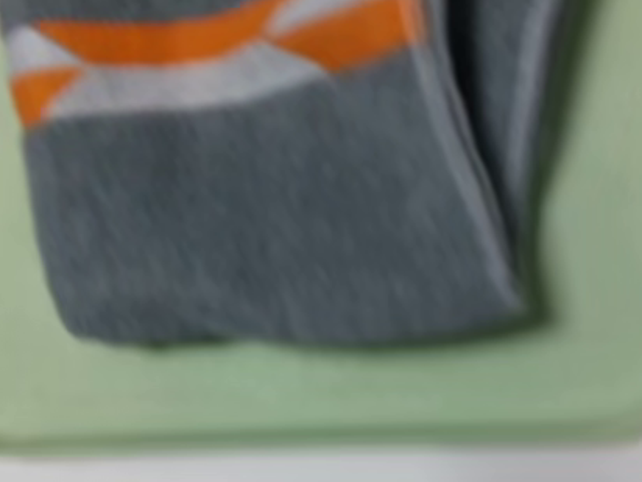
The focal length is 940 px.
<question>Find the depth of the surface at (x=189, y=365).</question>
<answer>13.5 inches</answer>
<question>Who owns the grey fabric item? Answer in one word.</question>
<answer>Unknown</answer>
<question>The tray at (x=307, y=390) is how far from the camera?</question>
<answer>13.2 inches</answer>
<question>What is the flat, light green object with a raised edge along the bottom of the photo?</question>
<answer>It looks like a green tray.</answer>
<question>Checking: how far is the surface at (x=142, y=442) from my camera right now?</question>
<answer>13.6 inches</answer>
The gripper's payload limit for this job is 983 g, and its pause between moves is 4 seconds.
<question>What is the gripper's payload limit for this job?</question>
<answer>The gripper's payload limit is 983 g.</answer>
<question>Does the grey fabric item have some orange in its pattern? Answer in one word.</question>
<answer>Yes</answer>
